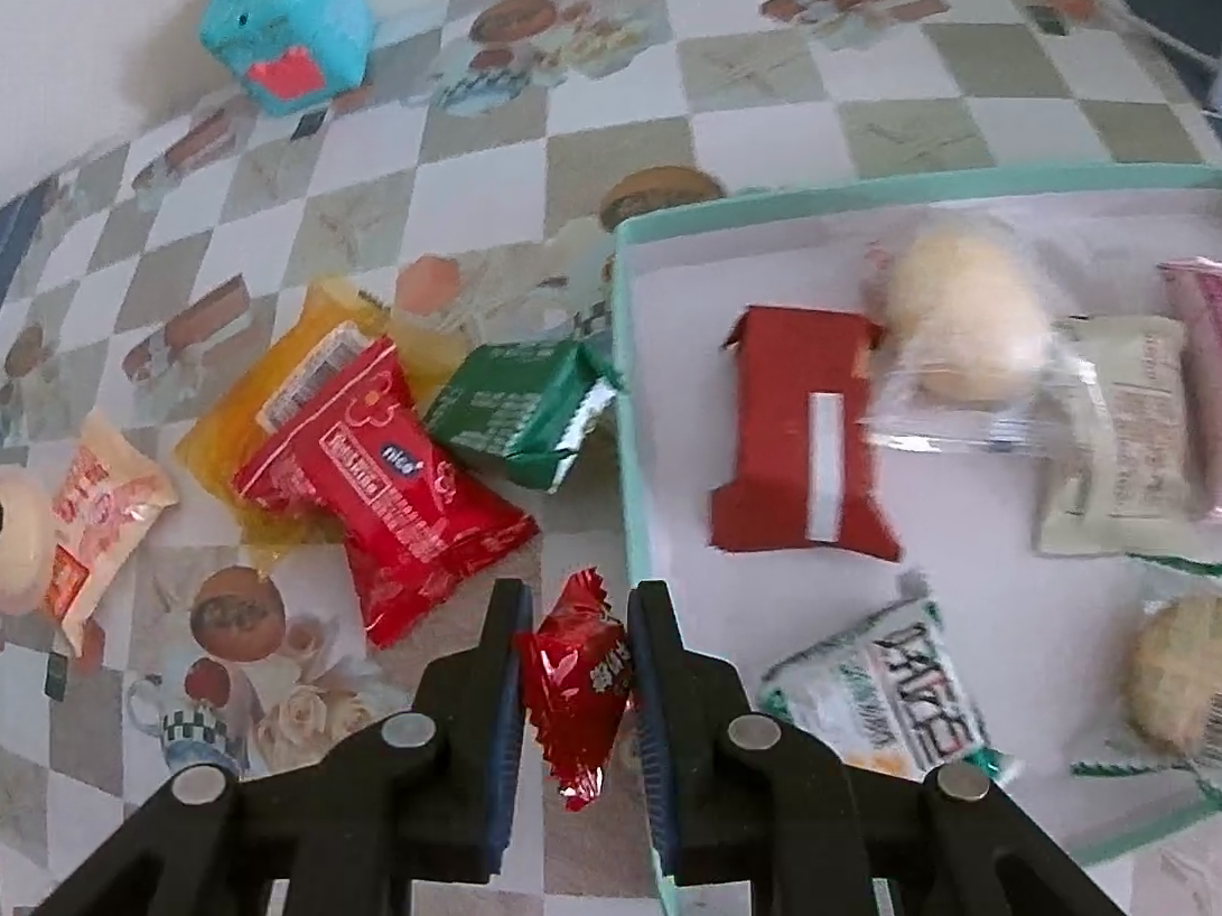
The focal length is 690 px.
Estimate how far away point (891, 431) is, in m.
0.175
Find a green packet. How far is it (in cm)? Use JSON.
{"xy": [518, 410], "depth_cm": 19.2}
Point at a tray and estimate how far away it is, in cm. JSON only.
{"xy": [1035, 627], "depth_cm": 17.4}
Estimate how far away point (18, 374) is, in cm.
36.0
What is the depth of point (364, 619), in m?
0.223
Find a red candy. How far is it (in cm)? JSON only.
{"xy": [356, 456], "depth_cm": 20.6}
